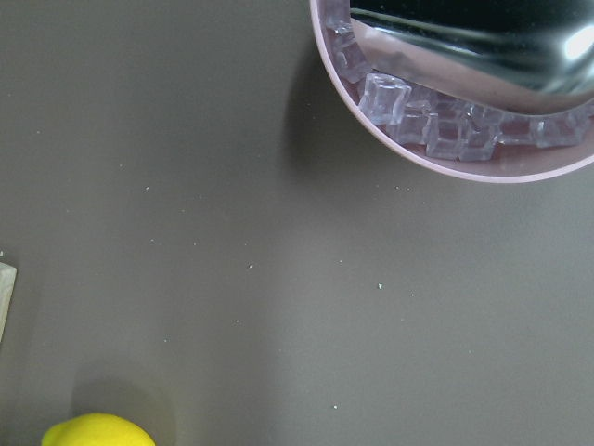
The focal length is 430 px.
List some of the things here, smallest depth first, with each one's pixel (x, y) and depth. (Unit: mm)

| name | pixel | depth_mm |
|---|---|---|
| shiny metal cup | [526, 57] | 219 |
| clear plastic ice cube | [569, 128] | 248 |
| pink bowl | [517, 164] | 250 |
| clear plastic ice cube | [351, 64] | 250 |
| clear plastic ice cube | [384, 98] | 252 |
| clear plastic ice cube | [419, 93] | 254 |
| clear plastic ice cube | [449, 108] | 261 |
| clear plastic ice cube | [514, 129] | 262 |
| clear plastic ice cube | [482, 115] | 262 |
| clear plastic ice cube | [414, 125] | 263 |
| clear plastic ice cube | [445, 140] | 266 |
| clear plastic ice cube | [480, 141] | 267 |
| white block | [7, 273] | 322 |

